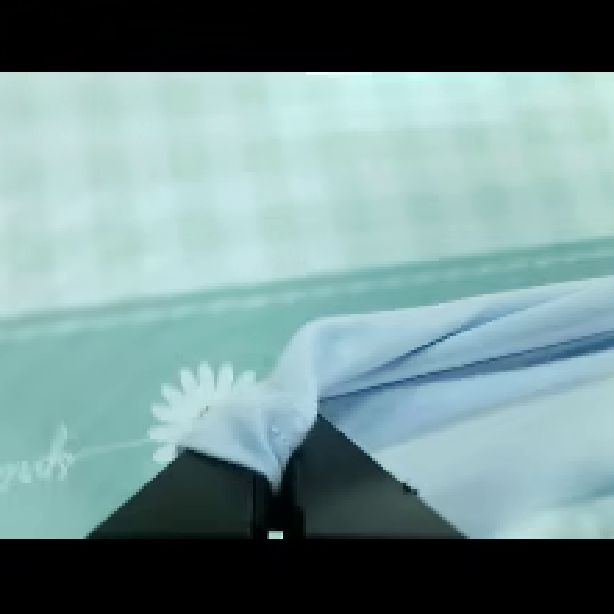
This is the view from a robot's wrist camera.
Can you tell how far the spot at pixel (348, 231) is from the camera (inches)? Depth: 26.3 inches.
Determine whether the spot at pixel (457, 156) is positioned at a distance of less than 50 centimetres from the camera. no
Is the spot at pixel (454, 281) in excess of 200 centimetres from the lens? no
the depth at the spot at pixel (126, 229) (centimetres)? 61.8 centimetres, roughly.
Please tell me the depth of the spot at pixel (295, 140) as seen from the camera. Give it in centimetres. 68.6 centimetres or so.
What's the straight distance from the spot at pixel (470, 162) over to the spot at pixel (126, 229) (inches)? It's about 14.5 inches.
